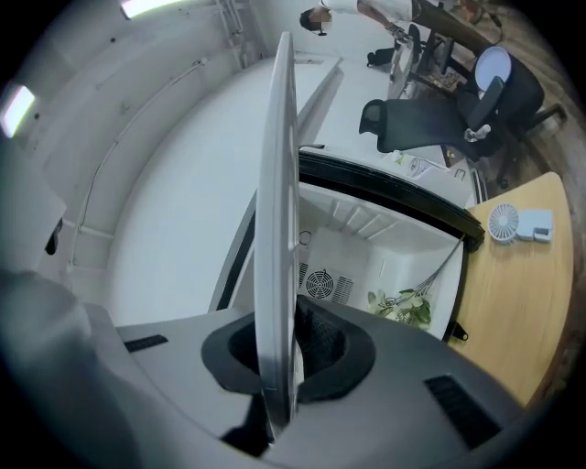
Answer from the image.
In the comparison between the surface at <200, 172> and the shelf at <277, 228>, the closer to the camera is the shelf at <277, 228>.
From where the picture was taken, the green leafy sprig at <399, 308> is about 0.247 metres away.
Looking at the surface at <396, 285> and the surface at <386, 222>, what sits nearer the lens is the surface at <386, 222>.
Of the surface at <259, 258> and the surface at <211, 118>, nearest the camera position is the surface at <259, 258>.
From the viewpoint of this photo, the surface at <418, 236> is 0.252 metres away.
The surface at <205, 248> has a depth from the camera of 0.688 metres.
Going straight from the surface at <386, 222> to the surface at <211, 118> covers 1.717 metres.
